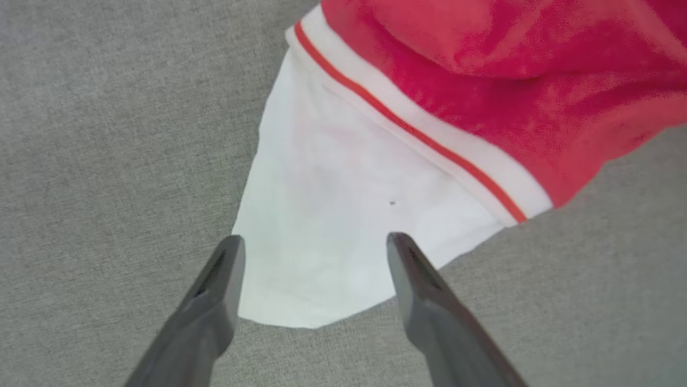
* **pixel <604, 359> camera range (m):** 0.19
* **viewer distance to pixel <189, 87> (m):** 0.15
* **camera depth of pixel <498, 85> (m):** 0.13
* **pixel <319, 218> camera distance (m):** 0.14
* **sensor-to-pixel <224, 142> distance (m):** 0.16
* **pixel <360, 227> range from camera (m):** 0.14
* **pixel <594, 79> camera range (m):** 0.13
